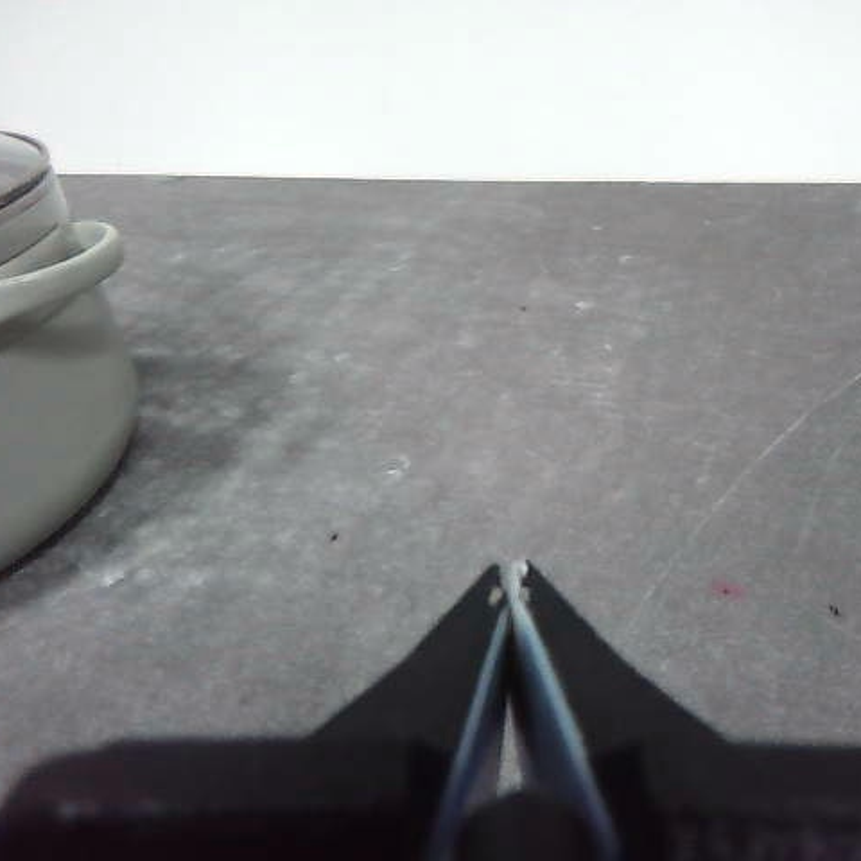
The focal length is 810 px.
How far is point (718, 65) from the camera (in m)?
0.68
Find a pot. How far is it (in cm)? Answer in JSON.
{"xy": [2, 361], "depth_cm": 28.5}
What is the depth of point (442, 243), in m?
0.63
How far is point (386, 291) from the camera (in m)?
0.56
